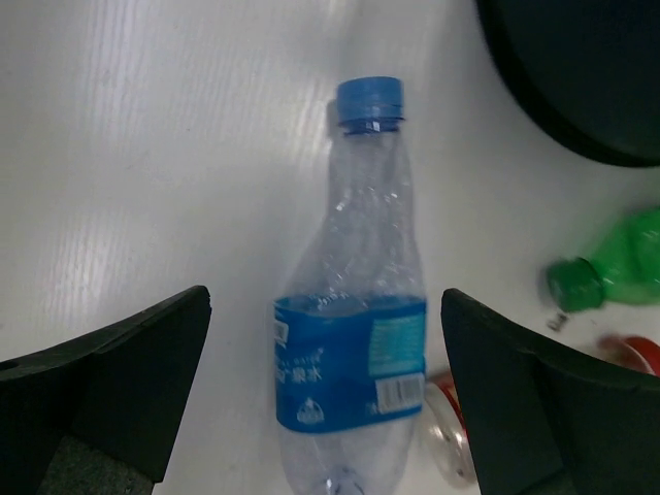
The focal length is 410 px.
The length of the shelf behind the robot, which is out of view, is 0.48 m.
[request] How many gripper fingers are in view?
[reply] Two gripper fingers are in view.
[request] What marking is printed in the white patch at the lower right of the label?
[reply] A barcode of dark lines
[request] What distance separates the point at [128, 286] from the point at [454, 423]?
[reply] 0.188 m
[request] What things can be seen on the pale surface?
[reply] There is a clear bottle with a blue label and cap, part of a green bottle, red and silver items that look like cans, and a dark rounded object.
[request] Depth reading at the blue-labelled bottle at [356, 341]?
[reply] 0.204 m
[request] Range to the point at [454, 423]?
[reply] 0.209 m
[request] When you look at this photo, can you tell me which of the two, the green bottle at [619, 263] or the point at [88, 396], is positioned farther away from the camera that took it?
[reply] the green bottle at [619, 263]
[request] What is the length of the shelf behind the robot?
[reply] The shelf behind the robot is 0.48 m long.
